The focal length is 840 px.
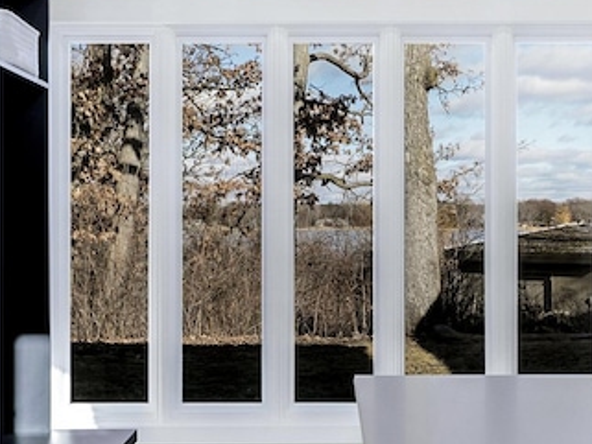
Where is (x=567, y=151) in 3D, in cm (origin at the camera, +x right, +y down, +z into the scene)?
(115, -30, 350)

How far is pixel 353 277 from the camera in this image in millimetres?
3551

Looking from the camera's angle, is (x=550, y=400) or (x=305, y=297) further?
(x=305, y=297)

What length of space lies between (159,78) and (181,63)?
12 centimetres

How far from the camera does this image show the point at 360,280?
3.55m

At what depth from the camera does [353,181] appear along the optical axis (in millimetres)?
3539

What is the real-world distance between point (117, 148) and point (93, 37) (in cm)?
48

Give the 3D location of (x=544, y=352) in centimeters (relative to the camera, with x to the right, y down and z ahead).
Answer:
(106, 56, 353)

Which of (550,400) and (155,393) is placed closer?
(550,400)

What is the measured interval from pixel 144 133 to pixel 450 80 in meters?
1.32

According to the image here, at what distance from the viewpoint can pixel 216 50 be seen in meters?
3.57

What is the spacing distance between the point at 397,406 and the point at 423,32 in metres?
2.22

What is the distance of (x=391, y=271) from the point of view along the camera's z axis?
3500mm

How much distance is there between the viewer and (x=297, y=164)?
139 inches

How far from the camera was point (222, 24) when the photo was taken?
348 cm

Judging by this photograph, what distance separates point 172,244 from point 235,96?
2.22 ft

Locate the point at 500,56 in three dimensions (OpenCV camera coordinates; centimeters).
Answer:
(86, -69, 345)

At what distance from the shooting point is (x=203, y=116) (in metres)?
3.57

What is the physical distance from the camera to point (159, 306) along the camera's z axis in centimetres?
355

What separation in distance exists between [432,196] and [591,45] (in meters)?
0.93
